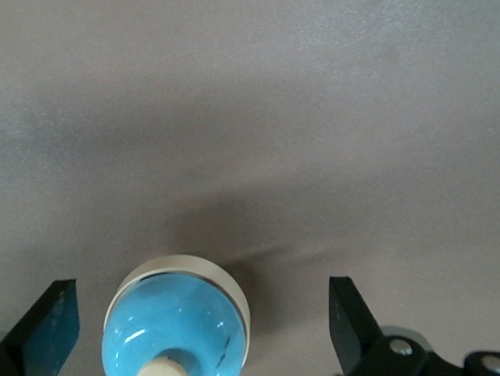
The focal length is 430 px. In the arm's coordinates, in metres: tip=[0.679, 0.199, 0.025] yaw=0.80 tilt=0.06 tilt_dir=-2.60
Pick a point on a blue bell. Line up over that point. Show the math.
Blue bell: pixel (174, 332)
Where the gripper would land: (209, 260)
Offset right in the picture: about -0.009 m
Offset up in the picture: about -0.015 m
Picture right, in the arm's axes = (cos(yaw), sin(yaw)) = (cos(0.80), sin(0.80)) = (0.697, 0.717)
Picture up, in the arm's axes = (-sin(yaw), cos(yaw)) = (-0.717, 0.697)
Move = offset right * picture right + offset up * picture up = -0.009 * (0.697, 0.717) + (-0.015) * (-0.717, 0.697) = (0.004, -0.017) m
Goal = tip + move = (0.679, 0.199) + (0.004, -0.017) = (0.683, 0.182) m
Length of the move = sqrt(0.004^2 + (-0.017)^2) = 0.017 m
Lined up before moving (within 0.02 m)? 0.017 < 0.02, so yes
